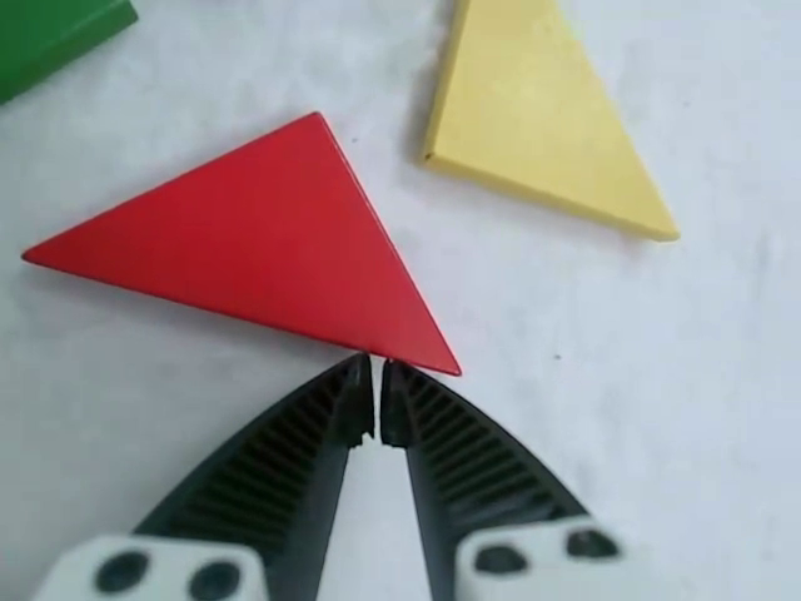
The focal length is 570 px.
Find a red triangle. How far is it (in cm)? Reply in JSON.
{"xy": [257, 257], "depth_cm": 12.4}
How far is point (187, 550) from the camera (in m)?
0.075
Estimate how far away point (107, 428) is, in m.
0.126
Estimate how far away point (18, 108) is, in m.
0.124
